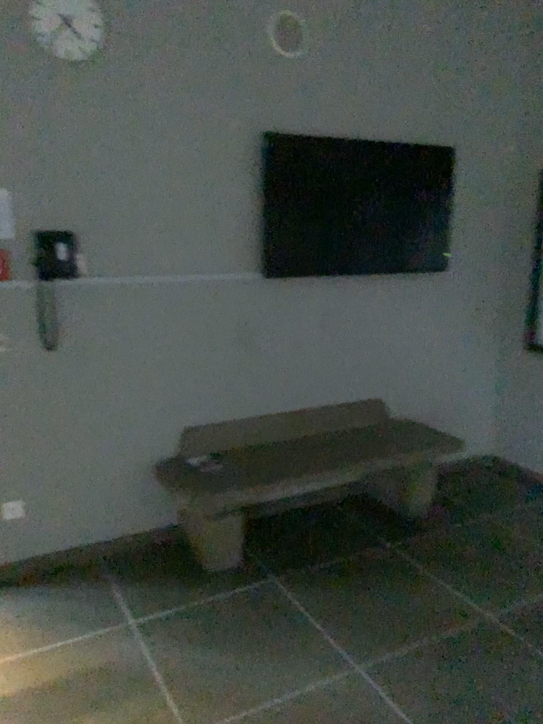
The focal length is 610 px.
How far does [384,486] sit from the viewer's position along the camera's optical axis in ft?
11.9

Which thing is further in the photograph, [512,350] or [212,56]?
[512,350]

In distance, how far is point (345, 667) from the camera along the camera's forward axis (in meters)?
2.35

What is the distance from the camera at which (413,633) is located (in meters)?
2.54

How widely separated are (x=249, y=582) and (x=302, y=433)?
926 millimetres

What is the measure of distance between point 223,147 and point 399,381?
1796mm

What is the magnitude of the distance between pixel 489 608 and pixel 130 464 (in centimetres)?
184

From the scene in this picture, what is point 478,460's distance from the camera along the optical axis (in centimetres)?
427

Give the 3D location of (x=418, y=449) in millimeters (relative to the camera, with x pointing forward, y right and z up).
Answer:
(3424, 833, -537)

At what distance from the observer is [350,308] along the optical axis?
3594 millimetres

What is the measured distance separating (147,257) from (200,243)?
289 millimetres

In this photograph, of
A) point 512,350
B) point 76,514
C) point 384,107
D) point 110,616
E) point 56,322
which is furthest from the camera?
point 512,350

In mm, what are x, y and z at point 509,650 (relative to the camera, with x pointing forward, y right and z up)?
(2430, 952, -1182)

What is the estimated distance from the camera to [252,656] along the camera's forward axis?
7.91 ft

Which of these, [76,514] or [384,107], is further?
[384,107]

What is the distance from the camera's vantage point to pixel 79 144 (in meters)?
2.75

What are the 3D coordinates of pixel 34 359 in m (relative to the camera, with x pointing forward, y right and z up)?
(2.82, -1.10, -0.02)

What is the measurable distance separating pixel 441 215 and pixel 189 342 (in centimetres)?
172

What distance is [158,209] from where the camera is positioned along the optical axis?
2971 millimetres

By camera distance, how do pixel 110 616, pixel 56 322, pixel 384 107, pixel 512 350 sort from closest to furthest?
pixel 110 616 < pixel 56 322 < pixel 384 107 < pixel 512 350

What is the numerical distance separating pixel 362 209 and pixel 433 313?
892 millimetres

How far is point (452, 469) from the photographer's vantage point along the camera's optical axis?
13.7 feet

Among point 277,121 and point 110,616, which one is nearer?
point 110,616
